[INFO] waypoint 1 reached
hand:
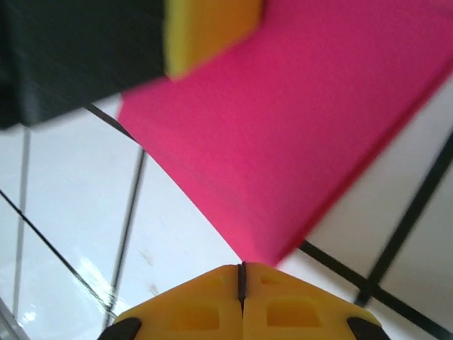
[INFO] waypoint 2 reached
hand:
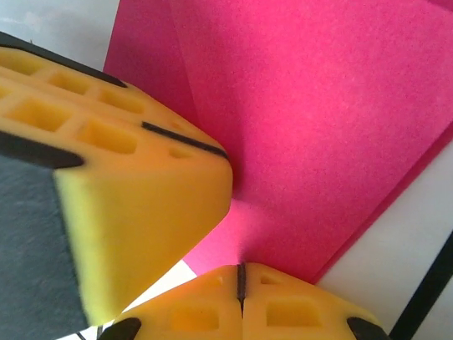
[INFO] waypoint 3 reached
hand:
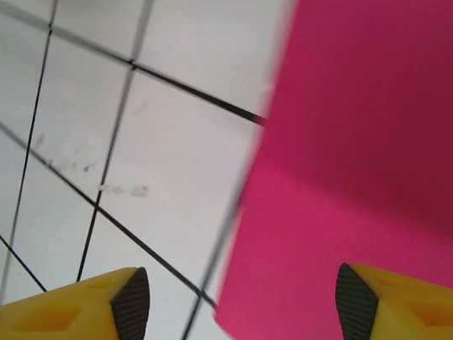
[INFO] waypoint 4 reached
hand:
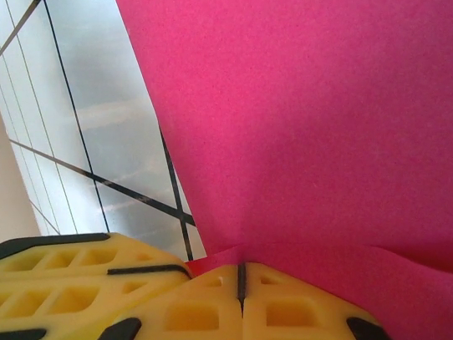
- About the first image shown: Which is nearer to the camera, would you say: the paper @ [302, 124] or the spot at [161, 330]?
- The spot at [161, 330]
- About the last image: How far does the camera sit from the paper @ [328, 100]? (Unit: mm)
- 58 mm
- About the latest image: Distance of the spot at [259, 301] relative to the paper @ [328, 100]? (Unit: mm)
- 43 mm
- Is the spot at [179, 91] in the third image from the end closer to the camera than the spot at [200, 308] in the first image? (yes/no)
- No
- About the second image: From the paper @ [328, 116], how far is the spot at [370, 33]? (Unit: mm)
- 18 mm
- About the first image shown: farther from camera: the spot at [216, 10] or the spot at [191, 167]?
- The spot at [191, 167]
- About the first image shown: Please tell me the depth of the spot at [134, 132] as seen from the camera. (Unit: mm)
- 144 mm
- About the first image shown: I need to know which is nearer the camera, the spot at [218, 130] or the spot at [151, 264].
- The spot at [218, 130]
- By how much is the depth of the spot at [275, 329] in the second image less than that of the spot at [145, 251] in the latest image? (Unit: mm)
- 43 mm
